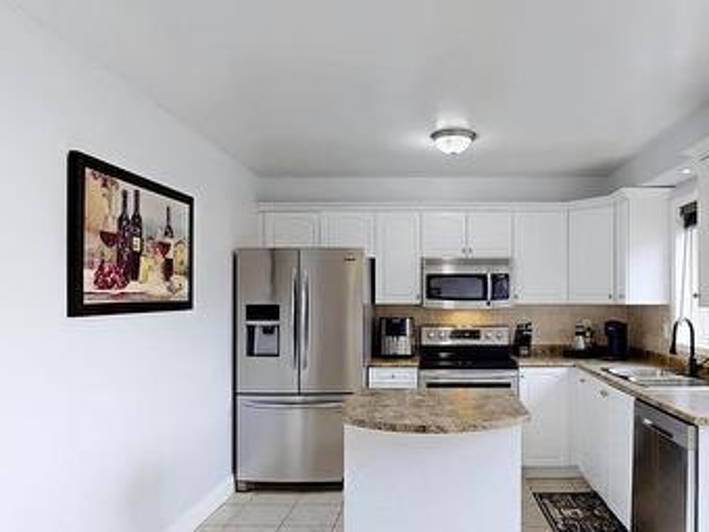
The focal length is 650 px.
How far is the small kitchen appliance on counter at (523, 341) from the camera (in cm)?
549.2
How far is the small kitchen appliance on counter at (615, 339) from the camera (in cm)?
513.7
